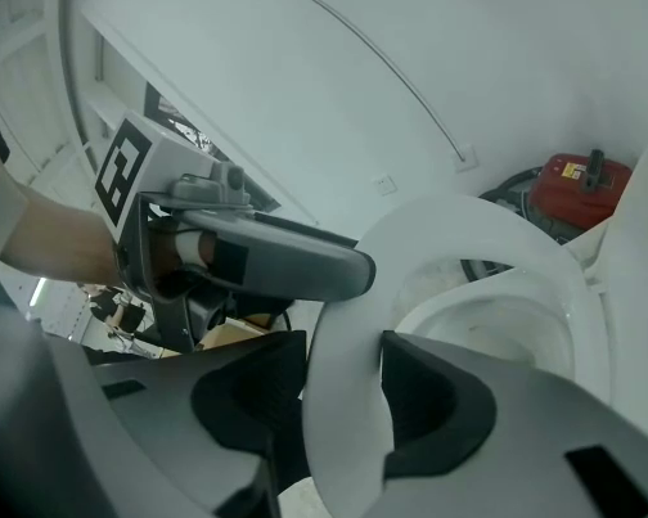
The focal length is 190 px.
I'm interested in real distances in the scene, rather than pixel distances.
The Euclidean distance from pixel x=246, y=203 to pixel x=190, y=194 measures 57 millimeters.
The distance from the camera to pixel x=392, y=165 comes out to 671 millimeters.
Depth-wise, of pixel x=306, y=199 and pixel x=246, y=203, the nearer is pixel x=246, y=203.
